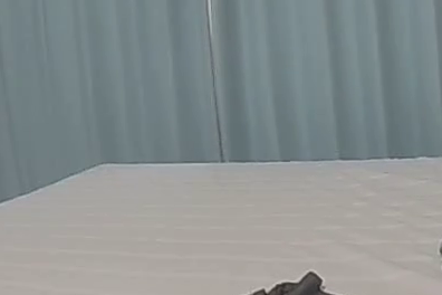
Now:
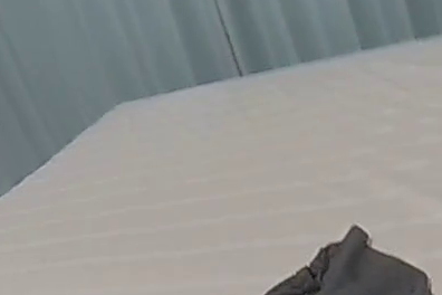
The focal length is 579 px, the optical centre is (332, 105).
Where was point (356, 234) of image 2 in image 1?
[311, 278]
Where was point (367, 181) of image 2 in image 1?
[328, 247]
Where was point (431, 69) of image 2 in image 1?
[401, 180]
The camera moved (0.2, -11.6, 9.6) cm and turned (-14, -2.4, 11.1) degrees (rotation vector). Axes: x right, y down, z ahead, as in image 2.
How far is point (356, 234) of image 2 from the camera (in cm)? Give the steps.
Same point in image 1: (311, 278)
Lens distortion: small
Corrected for the turn = (311, 278) rotated by (14, 2.4, -11.1) degrees = (355, 131)
Parallax in y = 131 - 234 = -103 px
Pixels from centre = 131 - 105 = 26 px
Depth = (focal length * move down - pixels from centre * move ahead) / parallax = (579 * (-11.6) - 26 * 9.6) / (-103) = (-6716.4 - 249.6) / (-103) = -6966 / (-103) = 67.6 cm
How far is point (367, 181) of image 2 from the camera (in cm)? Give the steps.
Same point in image 1: (328, 247)
Lens distortion: small
Corrected for the turn = (328, 247) rotated by (14, 2.4, -11.1) degrees = (365, 100)
Parallax in y = 100 - 181 = -81 px
Pixels from centre = 100 - 105 = -5 px
Depth = (focal length * move down - pixels from centre * move ahead) / parallax = (579 * (-11.6) - (-5) * 9.6) / (-81) = (-6716.4 - (-48)) / (-81) = -6668.4 / (-81) = 82.3 cm
